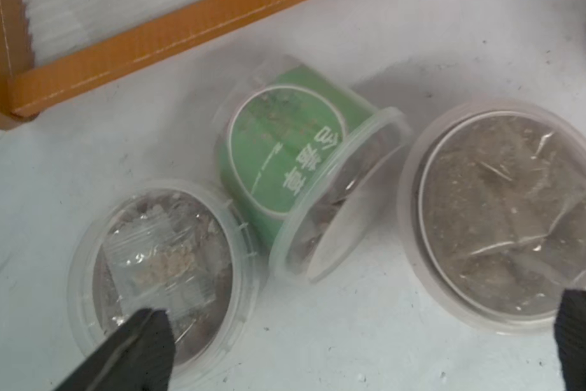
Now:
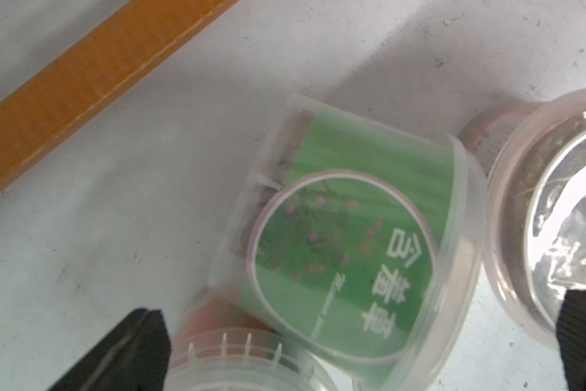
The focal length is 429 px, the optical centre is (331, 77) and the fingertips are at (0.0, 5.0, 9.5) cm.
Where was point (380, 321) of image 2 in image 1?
[295, 181]
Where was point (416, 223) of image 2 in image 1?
[340, 127]
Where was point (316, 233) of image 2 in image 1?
[274, 114]
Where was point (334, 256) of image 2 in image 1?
[280, 131]
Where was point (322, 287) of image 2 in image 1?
[266, 149]
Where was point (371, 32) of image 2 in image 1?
[381, 59]
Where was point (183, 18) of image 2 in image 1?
[253, 3]
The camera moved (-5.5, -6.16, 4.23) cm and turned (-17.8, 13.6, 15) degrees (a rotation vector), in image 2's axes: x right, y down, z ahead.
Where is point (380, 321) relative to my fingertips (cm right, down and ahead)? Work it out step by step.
Match in image 1: (295, 181)
Lens distortion: small
Without the rotation = (295, 181) rotated by (17.8, -13.6, -15) degrees = (203, 68)
Parallax in y = 68 - 321 = -253 px
Pixels from centre = 68 - 77 = -9 px
Depth = (focal length × move down - pixels from centre × move ahead) / parallax = (429 × (-6.16) - (-9) × 4.23) / (-253) = (-2642.64 - (-38.07)) / (-253) = -2604.57 / (-253) = 10.3 cm
Right of the camera ≈ 1.2 cm
Down from the camera ≈ 5.5 cm
From the fingertips = (right, down, depth) - fingertips = (1.2, 5.5, 10.3) - (0.0, 5.0, 9.5) = (1.2, 0.5, 0.8) cm
Between the fingers? yes
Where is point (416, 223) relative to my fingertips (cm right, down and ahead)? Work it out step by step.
Match in image 1: (340, 127)
Lens distortion: small
Without the rotation = (340, 127) rotated by (17.8, -13.6, -15) degrees = (232, 3)
Parallax in y = 3 - 223 = -220 px
Pixels from centre = 3 - 77 = -74 px
Depth = (focal length × move down - pixels from centre × move ahead) / parallax = (429 × (-6.16) - (-74) × 4.23) / (-220) = (-2642.64 - (-313.02)) / (-220) = -2329.62 / (-220) = 10.6 cm
Right of the camera ≈ 2.1 cm
Down from the camera ≈ 3.4 cm
From the fingertips = (right, down, depth) - fingertips = (2.1, 3.4, 10.6) - (0.0, 5.0, 9.5) = (2.1, -1.6, 1.1) cm
Between the fingers? no
